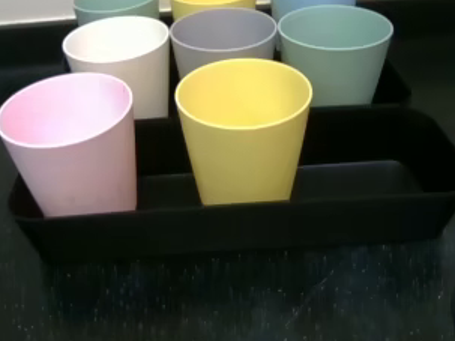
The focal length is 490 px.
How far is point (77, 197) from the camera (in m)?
0.280
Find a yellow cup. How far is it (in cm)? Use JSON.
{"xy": [242, 96], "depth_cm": 31.7}
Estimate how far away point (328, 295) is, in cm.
26.7
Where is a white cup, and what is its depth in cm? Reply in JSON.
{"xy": [114, 47], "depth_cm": 39.5}
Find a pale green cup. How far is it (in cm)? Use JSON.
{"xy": [335, 35], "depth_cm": 40.0}
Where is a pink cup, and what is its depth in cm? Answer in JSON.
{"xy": [65, 117], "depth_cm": 32.0}
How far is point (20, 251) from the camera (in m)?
0.312
